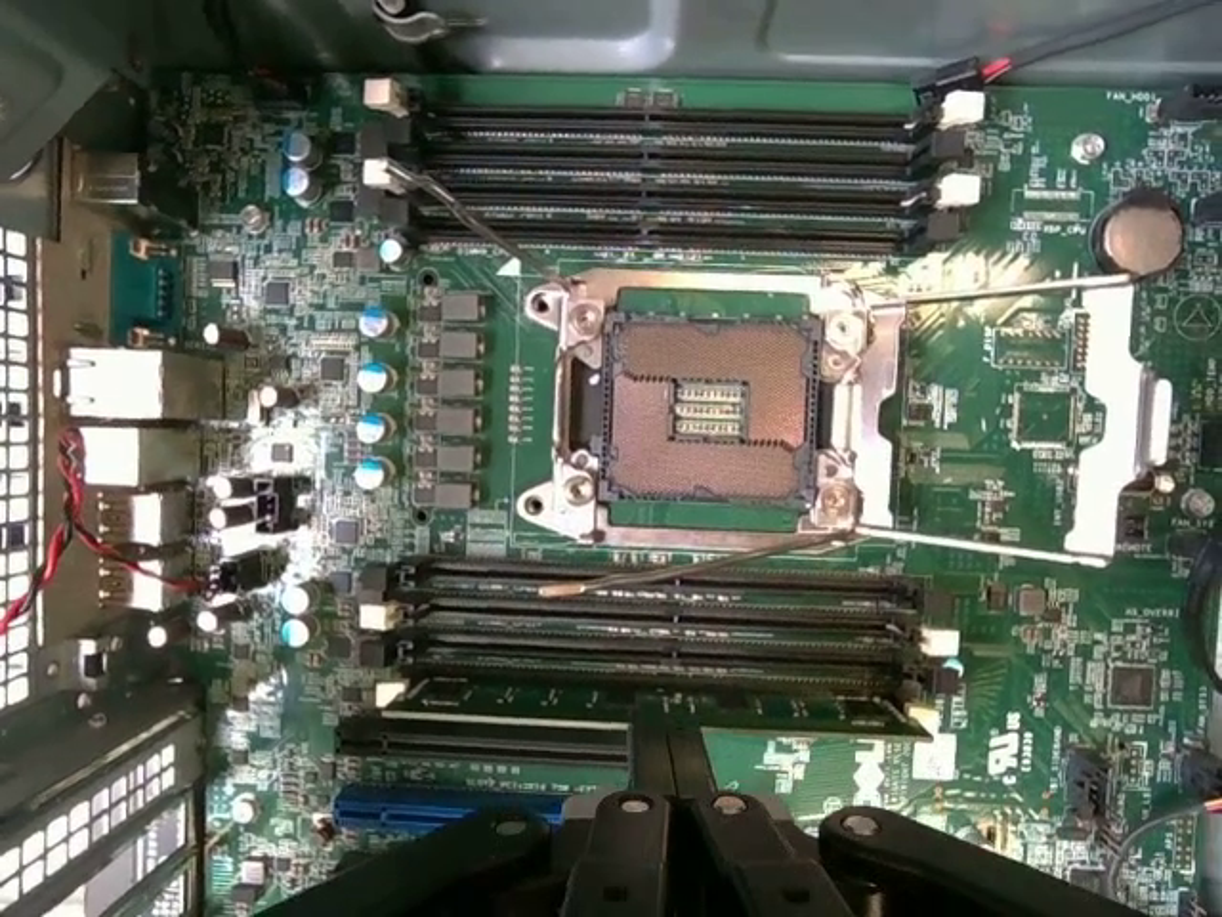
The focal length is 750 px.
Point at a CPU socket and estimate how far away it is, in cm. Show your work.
Position in the image: (749, 405)
Endpoints: (555, 404), (877, 419)
Size in the image = sqrt((877 - 555)^2 + (419 - 404)^2) = 322 px
Actual size ≈ 8.6 cm
Depth = focal length * actual size / size in the image = 750 * 8.6 / 322 = 20.0 cm
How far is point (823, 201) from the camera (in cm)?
20.2
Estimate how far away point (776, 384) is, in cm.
20.6
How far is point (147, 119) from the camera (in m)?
0.211
